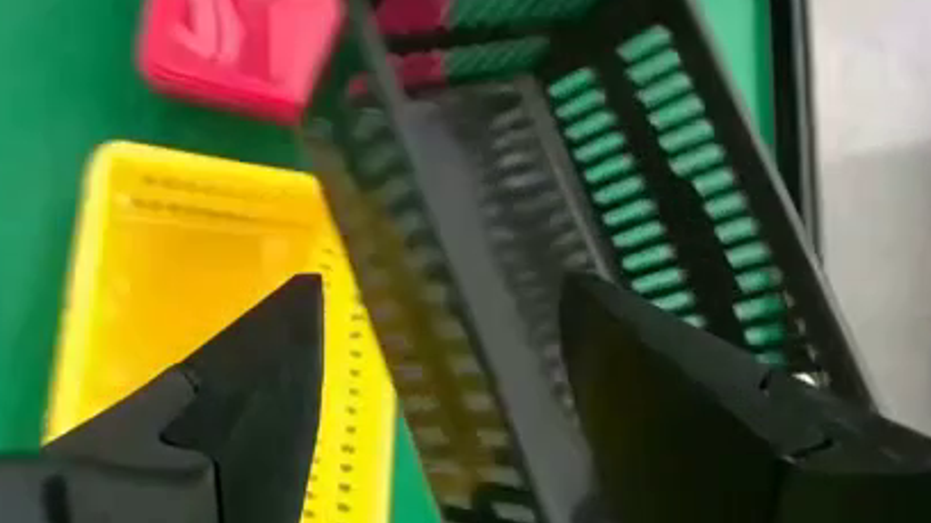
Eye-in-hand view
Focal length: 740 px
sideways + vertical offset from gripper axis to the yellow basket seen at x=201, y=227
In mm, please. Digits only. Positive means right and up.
(-78, -66)
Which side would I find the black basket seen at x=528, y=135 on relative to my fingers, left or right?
right
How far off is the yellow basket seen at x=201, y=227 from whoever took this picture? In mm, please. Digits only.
292
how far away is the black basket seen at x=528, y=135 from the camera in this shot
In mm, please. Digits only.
212
